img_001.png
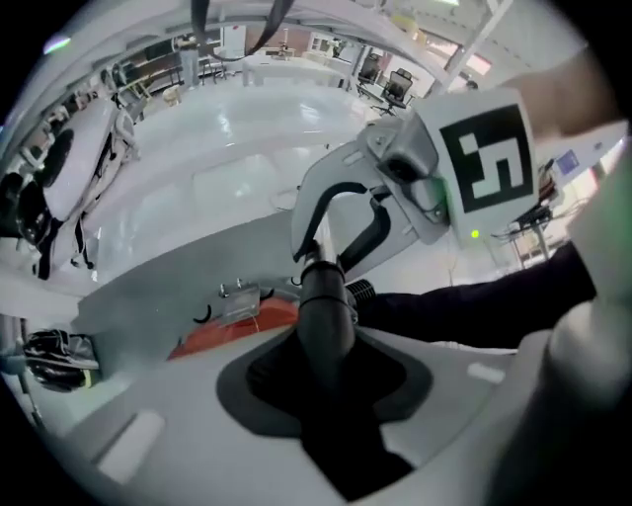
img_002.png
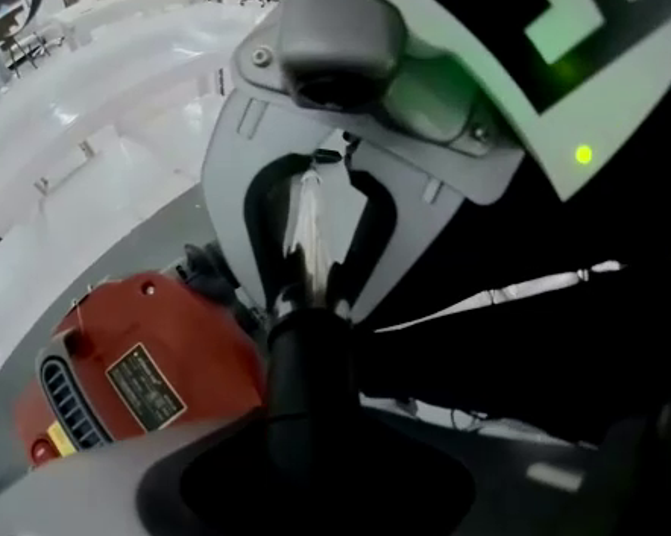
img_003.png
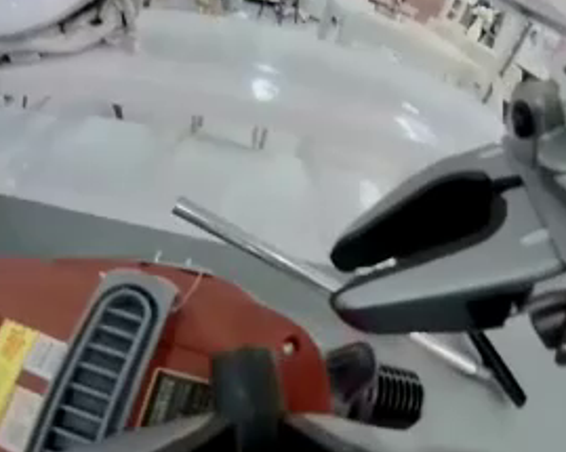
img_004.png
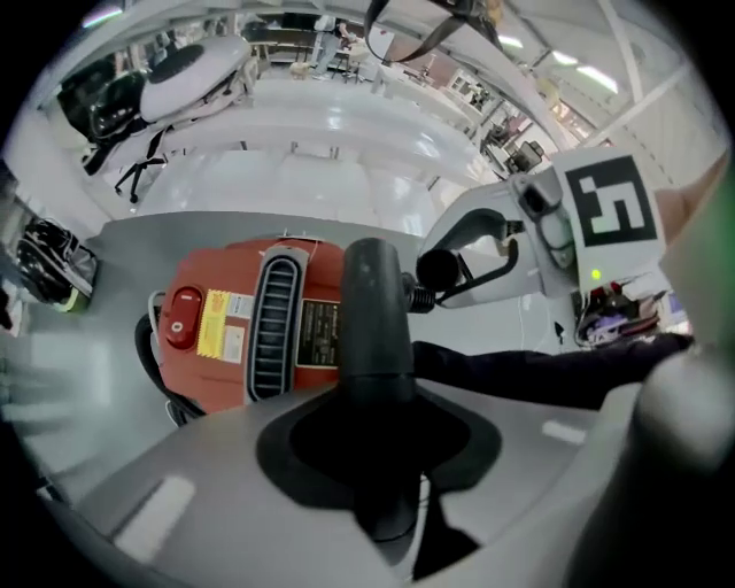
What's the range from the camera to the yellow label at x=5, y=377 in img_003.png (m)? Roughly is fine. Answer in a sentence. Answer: The yellow label at x=5, y=377 in img_003.png is at a depth of 0.11 m.
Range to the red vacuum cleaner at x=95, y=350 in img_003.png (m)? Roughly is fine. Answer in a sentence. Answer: The photo places the red vacuum cleaner at x=95, y=350 in img_003.png at a depth of 0.10 m.
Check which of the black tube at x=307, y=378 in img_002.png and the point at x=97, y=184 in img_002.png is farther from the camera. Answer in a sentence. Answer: Between the black tube at x=307, y=378 in img_002.png and the point at x=97, y=184 in img_002.png, the more distant from the lens is the point at x=97, y=184 in img_002.png.
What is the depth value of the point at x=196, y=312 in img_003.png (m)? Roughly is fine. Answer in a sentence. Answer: The distance between the camera and the point at x=196, y=312 in img_003.png comes out to 0.16 m.
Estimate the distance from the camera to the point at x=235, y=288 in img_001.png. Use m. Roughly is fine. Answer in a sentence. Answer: Judging by eye, the point at x=235, y=288 in img_001.png is 0.23 m from the camera.
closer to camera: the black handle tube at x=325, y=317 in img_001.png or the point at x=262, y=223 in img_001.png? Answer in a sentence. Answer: Out of the black handle tube at x=325, y=317 in img_001.png and the point at x=262, y=223 in img_001.png, closest to the camera is the black handle tube at x=325, y=317 in img_001.png.
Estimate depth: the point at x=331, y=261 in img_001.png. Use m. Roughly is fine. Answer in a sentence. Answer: The point at x=331, y=261 in img_001.png appears at a camera distance of 0.13 m.
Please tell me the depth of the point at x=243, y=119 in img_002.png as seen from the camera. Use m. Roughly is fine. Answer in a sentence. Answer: Relative to the camera, the point at x=243, y=119 in img_002.png sits at a depth of 0.07 m.
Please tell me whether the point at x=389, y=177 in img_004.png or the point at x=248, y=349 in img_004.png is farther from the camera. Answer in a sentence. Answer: Ranking the point at x=389, y=177 in img_004.png and the point at x=248, y=349 in img_004.png by depth, the farther comes out as the point at x=389, y=177 in img_004.png.
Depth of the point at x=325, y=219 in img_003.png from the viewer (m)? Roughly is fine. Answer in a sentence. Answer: The estimated depth of the point at x=325, y=219 in img_003.png from the camera is 1.10 m.
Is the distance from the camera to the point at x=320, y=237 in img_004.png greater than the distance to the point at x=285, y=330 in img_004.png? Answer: Yes.
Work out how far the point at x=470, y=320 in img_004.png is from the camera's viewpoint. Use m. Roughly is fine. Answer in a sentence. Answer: Judging by eye, the point at x=470, y=320 in img_004.png is 0.82 m from the camera.
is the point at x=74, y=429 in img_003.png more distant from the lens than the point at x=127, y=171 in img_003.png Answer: No.
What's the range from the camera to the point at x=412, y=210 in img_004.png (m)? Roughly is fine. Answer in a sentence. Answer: The depth of the point at x=412, y=210 in img_004.png is 1.06 m.
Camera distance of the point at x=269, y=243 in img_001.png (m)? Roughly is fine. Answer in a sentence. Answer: The point at x=269, y=243 in img_001.png is at a depth of 0.62 m.
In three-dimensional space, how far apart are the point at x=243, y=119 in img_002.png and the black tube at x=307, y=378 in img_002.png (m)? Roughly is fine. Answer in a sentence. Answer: Measured in 3D, the distance from the point at x=243, y=119 in img_002.png to the black tube at x=307, y=378 in img_002.png is 0.10 m.
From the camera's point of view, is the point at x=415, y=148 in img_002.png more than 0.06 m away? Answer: Yes.
